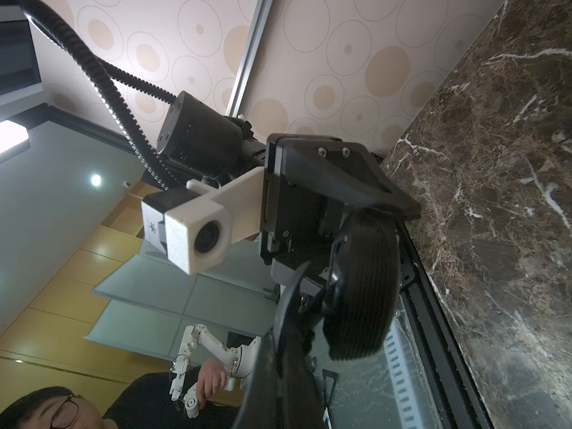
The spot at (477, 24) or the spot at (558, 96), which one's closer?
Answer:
spot at (558, 96)
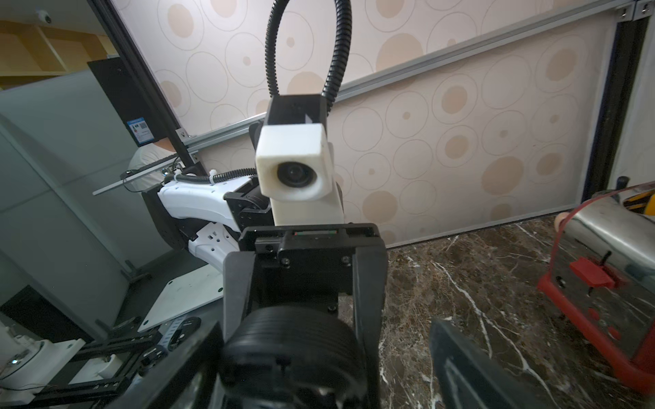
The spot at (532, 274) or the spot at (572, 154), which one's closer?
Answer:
spot at (532, 274)
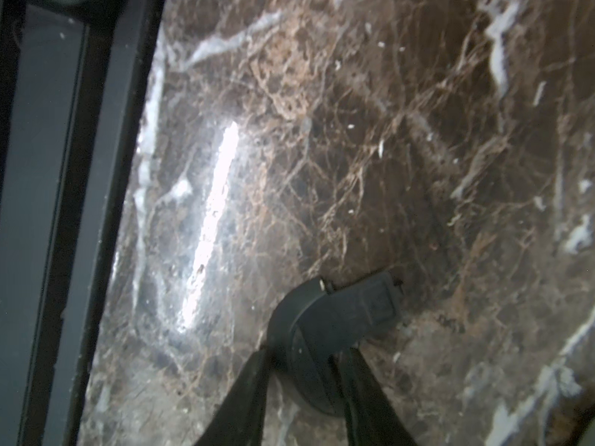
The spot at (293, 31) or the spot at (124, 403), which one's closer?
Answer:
spot at (293, 31)
